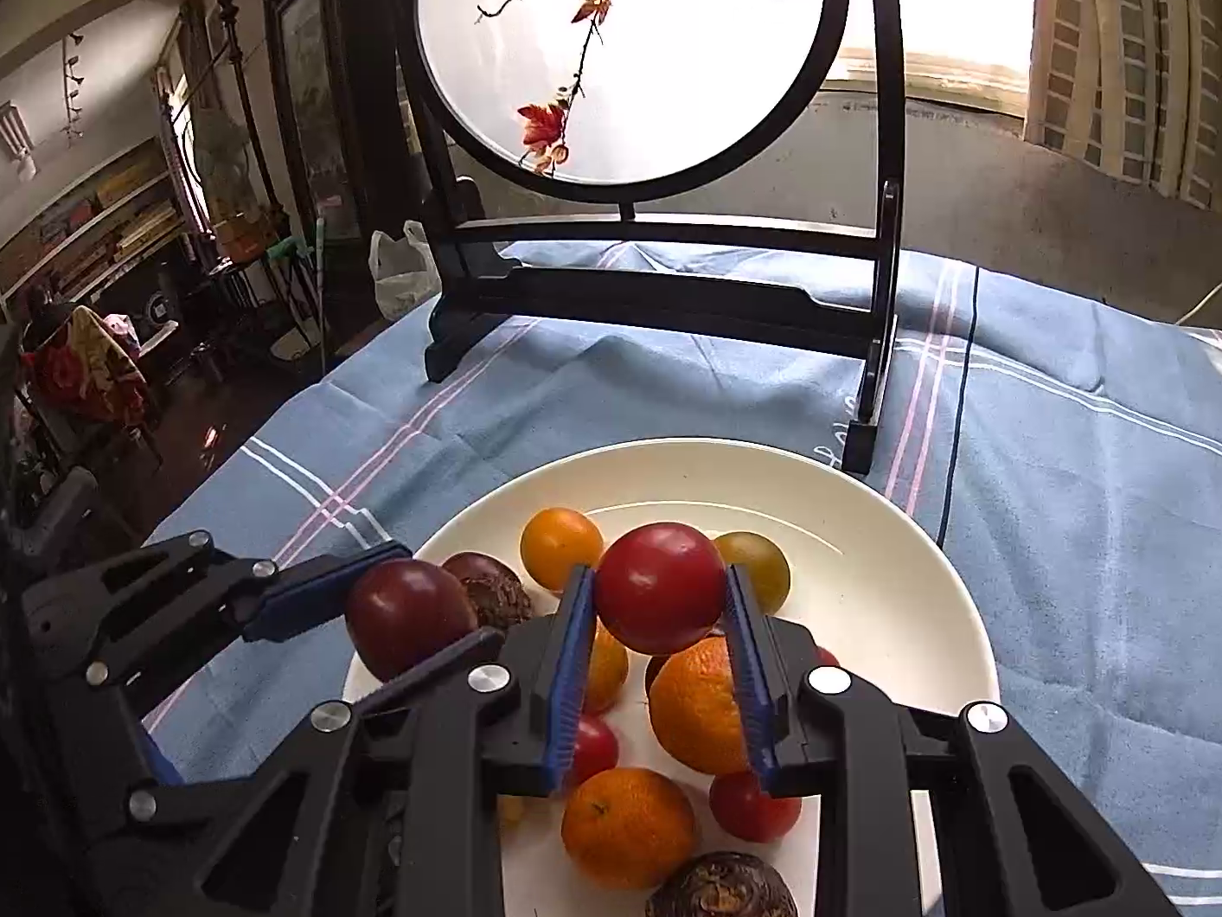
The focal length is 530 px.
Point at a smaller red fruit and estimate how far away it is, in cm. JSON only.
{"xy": [662, 587], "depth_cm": 11.1}
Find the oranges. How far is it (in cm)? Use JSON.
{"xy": [628, 825], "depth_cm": 12.8}
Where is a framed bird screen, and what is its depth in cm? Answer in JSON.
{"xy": [632, 21], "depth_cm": 23.8}
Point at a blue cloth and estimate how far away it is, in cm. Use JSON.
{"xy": [1090, 514], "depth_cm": 22.7}
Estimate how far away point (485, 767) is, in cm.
6.4
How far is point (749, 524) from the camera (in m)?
0.248
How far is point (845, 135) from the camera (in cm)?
79.7
